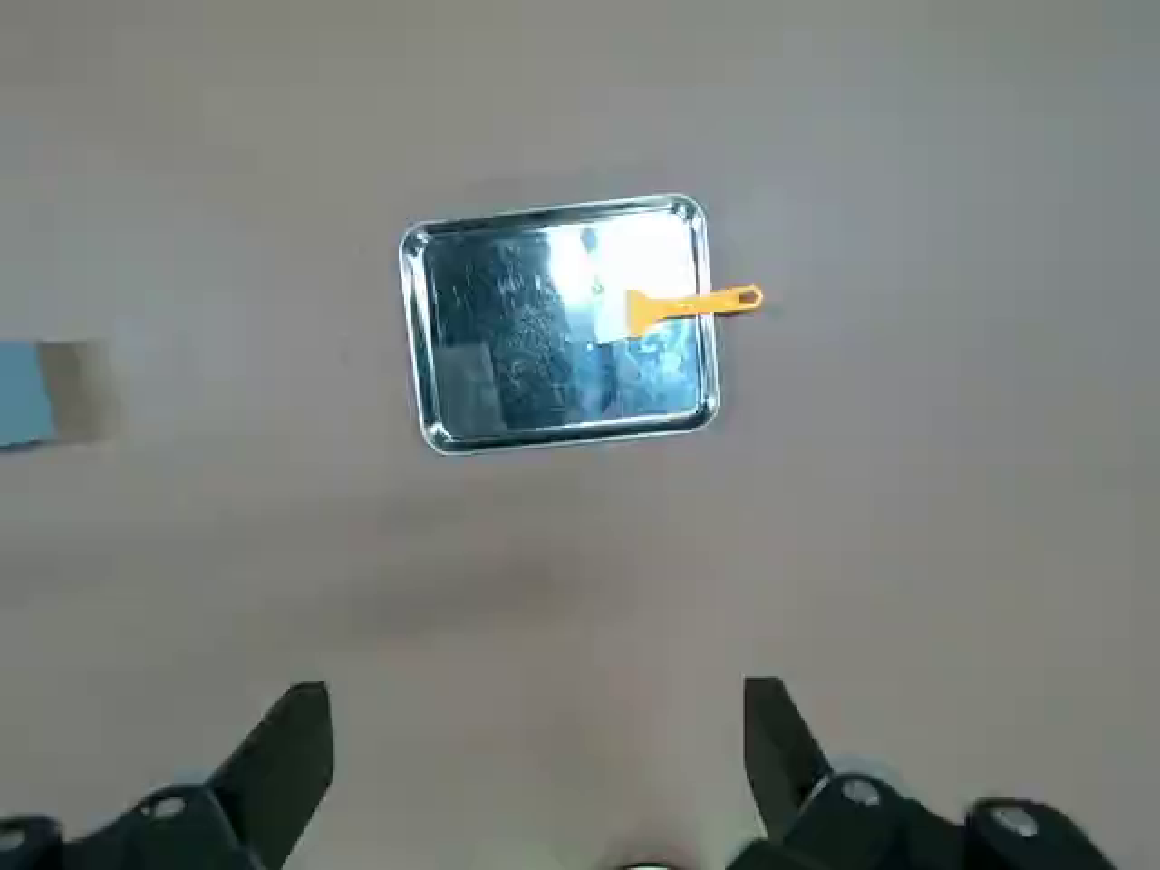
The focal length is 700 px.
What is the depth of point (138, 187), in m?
0.62
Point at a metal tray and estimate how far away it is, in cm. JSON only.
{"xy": [504, 290], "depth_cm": 62.4}
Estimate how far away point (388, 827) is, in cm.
69.6
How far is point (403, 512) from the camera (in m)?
0.65
